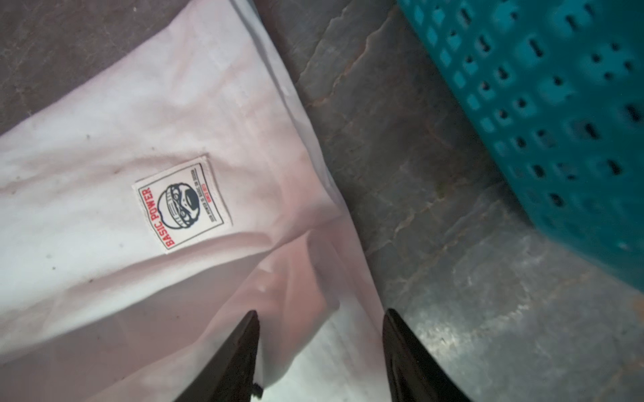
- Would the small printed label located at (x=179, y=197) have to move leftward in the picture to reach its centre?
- No
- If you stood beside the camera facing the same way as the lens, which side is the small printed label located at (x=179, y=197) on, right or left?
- Left
